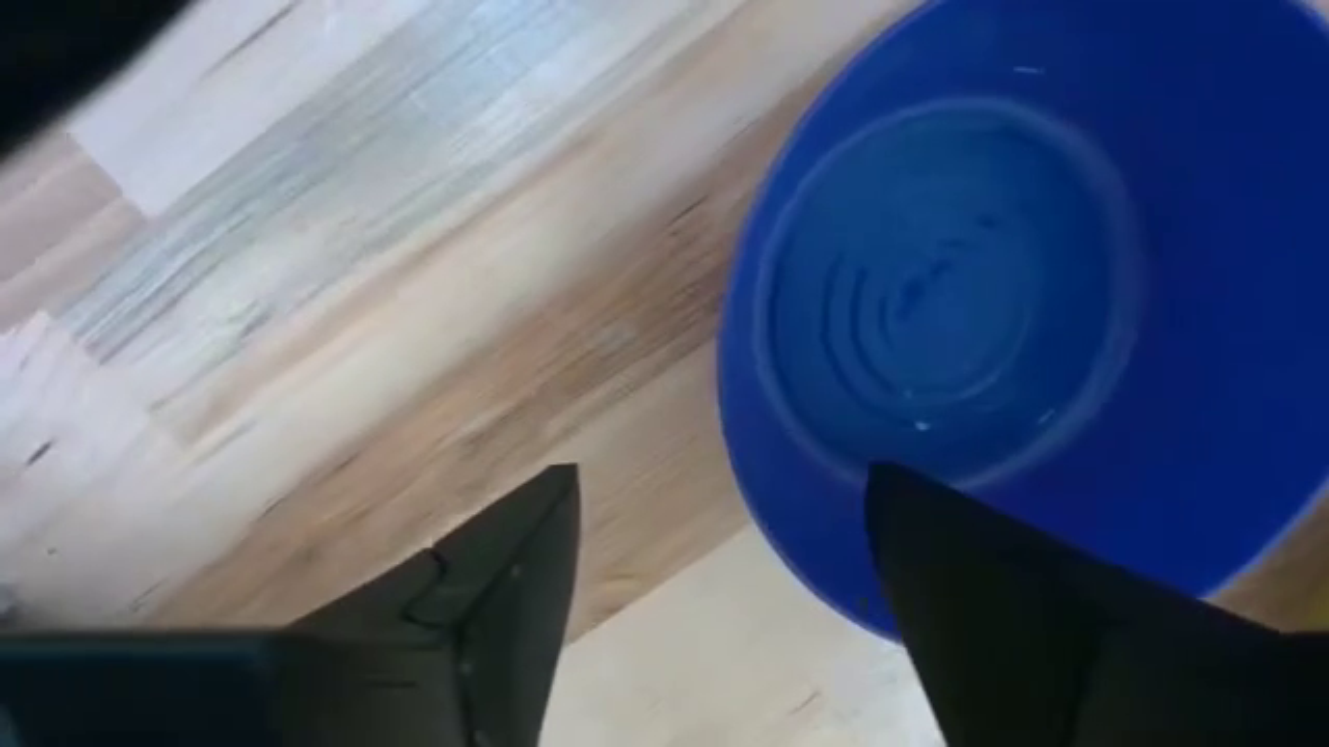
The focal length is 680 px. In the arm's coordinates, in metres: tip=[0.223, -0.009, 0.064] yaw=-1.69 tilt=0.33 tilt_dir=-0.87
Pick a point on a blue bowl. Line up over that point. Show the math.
Blue bowl: pixel (1026, 308)
Going straight down, the gripper lands at: (661, 437)
Gap right in the picture ≈ 0.082 m
Gap up in the picture ≈ 0.030 m
Picture right, in the arm's axes = (cos(yaw), sin(yaw)) = (cos(-1.69), sin(-1.69)) = (-0.119, -0.993)
Picture up, in the arm's axes = (-sin(yaw), cos(yaw)) = (0.993, -0.119)
Move = gap right × picture right + gap up × picture up = 0.082 × (-0.119, -0.993) + 0.030 × (0.993, -0.119) = (0.020, -0.085) m
Target = tip + move = (0.223, -0.009) + (0.020, -0.085) = (0.243, -0.094) m
Distance to move = √(0.020² + (-0.085)²) = 0.087 m
Lined up before the move (within 0.02 m)? 0.087 ≥ 0.02, so no
